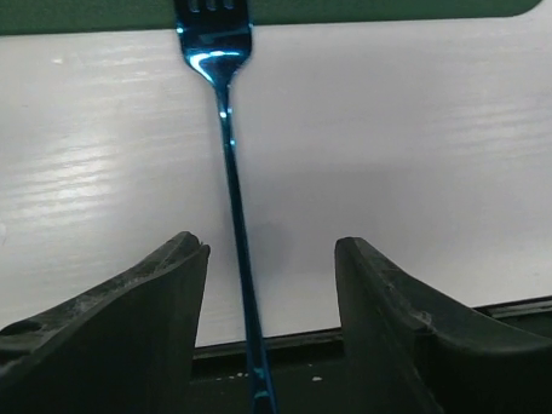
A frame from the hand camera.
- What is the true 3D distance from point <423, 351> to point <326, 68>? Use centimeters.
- ~12.2 cm
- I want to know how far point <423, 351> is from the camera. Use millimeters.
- I'd estimate 65 mm.
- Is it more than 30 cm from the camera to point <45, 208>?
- No.
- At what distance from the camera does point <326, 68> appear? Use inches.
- 6.5 in, roughly.
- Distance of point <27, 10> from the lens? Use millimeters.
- Around 149 mm.
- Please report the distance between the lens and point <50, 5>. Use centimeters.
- Looks like 14.9 cm.
